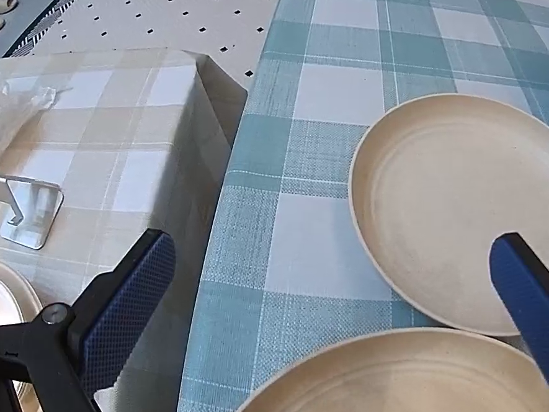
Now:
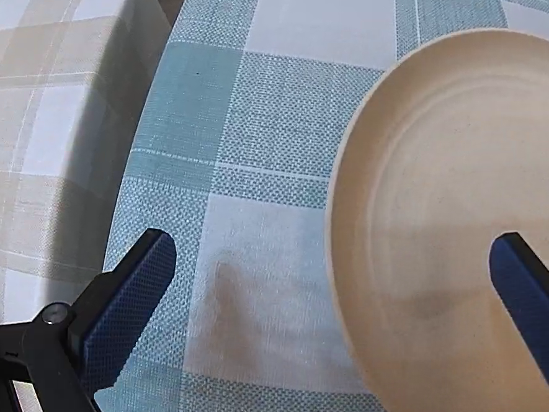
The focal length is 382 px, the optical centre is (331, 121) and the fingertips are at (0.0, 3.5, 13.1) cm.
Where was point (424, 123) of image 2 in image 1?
[400, 152]
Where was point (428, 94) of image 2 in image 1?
[401, 137]
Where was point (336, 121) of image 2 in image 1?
[349, 154]
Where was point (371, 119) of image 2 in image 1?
[366, 154]
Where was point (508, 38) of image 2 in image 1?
[454, 98]
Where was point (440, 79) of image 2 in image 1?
[408, 127]
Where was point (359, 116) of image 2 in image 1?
[358, 152]
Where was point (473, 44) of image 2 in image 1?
[429, 104]
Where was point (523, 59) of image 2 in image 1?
[464, 111]
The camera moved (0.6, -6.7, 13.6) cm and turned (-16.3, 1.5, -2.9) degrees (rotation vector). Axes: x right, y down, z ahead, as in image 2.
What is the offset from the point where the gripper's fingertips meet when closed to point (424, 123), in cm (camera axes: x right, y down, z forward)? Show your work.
Match in image 1: (400, 152)
Lens distortion: small
Corrected for the turn = (400, 152) rotated by (16.3, -1.5, 2.9) degrees = (392, 46)
Shift in y = 46 - 123 = -77 px
Pixels from centre = 46 - 121 = -75 px
Depth = (focal length × move down - pixels from centre × move ahead) / shift = (382 × (-6.7) - (-75) × 13.6) / (-77) = (-2559.4 - (-1020)) / (-77) = -1539.4 / (-77) = 20.0 cm
Right of the camera = (x - centre x) × depth / focal length = (424 - 331) × 20.0 / 382 = 4.9 cm
Down from the camera = (y - centre y) × depth / focal length = (123 - 121) × 20.0 / 382 = 0.1 cm
From the fingertips = (right, down, depth) - fingertips = (4.9, 0.1, 20.0) - (0.0, 3.5, 13.1) = (4.9, -3.4, 6.9) cm
Would closing now pinch that exact spot? no
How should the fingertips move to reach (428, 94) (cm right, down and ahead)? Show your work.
Match in image 1: (401, 137)
Lens distortion: small
Corrected for the turn = (401, 137) rotated by (16.3, -1.5, 2.9) degrees = (394, 30)
Shift in y = 30 - 94 = -64 px
Pixels from centre = 30 - 121 = -91 px
Depth = (focal length × move down - pixels from centre × move ahead) / shift = (382 × (-6.7) - (-91) × 13.6) / (-64) = (-2559.4 - (-1237.6)) / (-64) = -1321.8 / (-64) = 20.7 cm
Right of the camera ≈ 5.4 cm
Down from the camera ≈ -1.5 cm
From the fingertips = (right, down, depth) - fingertips = (5.4, -1.5, 20.7) - (0.0, 3.5, 13.1) = (5.4, -5.0, 7.6) cm
Would closing now pinch that exact spot? no
